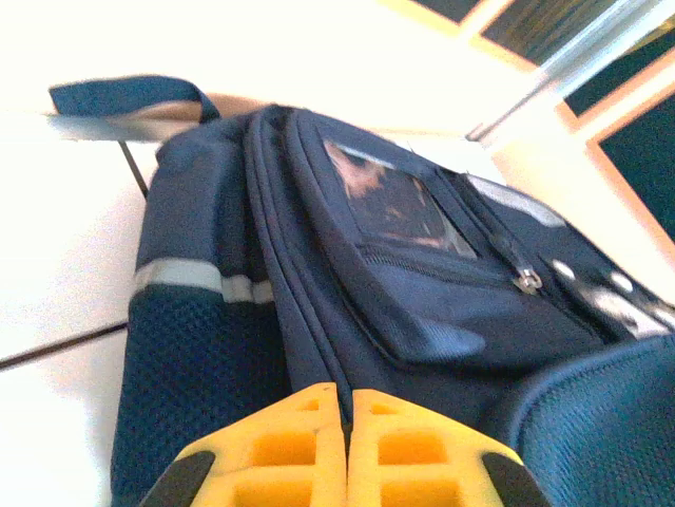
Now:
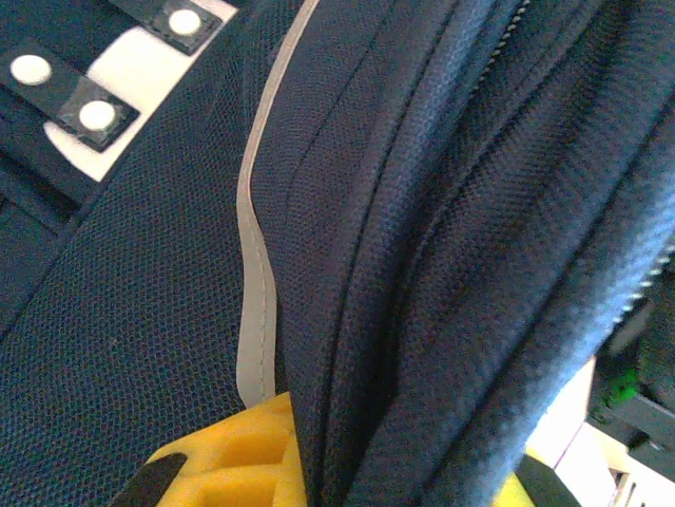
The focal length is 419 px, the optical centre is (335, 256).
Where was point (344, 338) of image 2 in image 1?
moved
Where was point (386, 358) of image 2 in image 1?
moved
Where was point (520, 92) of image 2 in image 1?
moved
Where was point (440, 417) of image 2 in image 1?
on the gripper
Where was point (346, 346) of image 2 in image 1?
moved
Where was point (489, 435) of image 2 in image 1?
on the gripper
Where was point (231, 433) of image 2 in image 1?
on the gripper
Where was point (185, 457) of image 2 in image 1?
on the gripper
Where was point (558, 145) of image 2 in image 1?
moved
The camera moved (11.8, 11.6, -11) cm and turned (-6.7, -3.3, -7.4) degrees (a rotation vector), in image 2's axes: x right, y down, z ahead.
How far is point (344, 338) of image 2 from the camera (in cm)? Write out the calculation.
In image 1: it moved, so can't triangulate
Depth by eye ≈ 6.5 cm
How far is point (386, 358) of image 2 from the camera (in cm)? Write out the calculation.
In image 1: it moved, so can't triangulate
Depth by eye ≈ 6.6 cm
